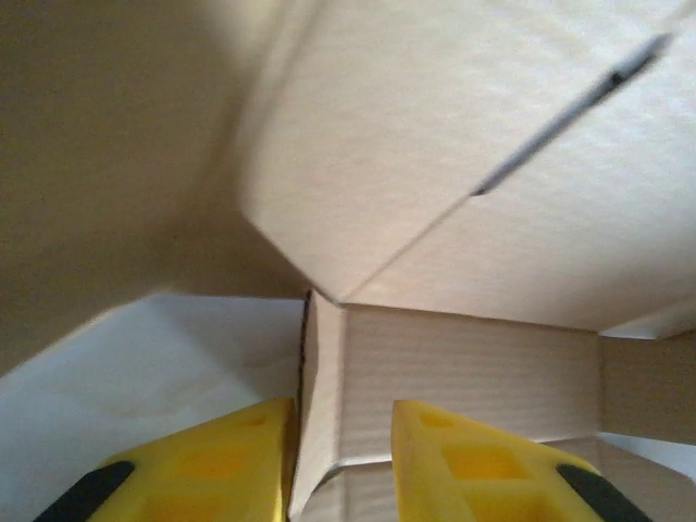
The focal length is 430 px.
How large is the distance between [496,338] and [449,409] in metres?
0.038

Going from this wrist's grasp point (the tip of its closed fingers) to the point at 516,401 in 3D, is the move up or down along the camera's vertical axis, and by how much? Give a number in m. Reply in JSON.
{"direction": "down", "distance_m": 0.021}

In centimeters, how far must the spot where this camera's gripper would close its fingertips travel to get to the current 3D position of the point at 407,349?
5.8

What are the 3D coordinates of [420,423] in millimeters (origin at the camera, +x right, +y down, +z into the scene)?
(15, 29, 78)

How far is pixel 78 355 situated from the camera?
9.7 centimetres

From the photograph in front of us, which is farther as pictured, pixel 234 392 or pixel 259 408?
pixel 234 392

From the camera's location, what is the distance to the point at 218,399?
0.111 meters

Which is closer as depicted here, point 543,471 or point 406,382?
point 543,471

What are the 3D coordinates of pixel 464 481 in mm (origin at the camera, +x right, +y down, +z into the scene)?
(18, 31, 61)

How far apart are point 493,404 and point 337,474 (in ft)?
0.236

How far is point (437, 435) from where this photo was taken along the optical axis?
0.074 meters

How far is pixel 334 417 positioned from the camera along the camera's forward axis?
12.7cm

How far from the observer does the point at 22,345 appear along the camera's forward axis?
9.2cm

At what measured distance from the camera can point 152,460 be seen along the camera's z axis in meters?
0.065

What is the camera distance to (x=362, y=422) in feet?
0.434

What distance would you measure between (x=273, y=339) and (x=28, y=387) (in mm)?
58

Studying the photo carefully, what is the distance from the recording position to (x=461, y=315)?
0.164m

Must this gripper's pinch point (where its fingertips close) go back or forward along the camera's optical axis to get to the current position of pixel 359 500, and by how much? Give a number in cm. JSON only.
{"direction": "forward", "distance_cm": 3.3}

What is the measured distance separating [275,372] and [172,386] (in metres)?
0.028

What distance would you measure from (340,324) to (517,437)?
0.070m

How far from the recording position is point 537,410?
17.9cm

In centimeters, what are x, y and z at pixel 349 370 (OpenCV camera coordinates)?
(0.3, 3.3, 13.4)

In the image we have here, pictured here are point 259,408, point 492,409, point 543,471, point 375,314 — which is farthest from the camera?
point 492,409

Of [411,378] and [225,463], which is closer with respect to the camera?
[225,463]

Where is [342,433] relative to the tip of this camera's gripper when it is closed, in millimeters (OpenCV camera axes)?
(0, 16, 34)

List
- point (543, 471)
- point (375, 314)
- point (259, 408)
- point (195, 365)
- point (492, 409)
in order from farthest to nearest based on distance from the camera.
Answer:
point (492, 409) > point (375, 314) > point (195, 365) > point (259, 408) > point (543, 471)
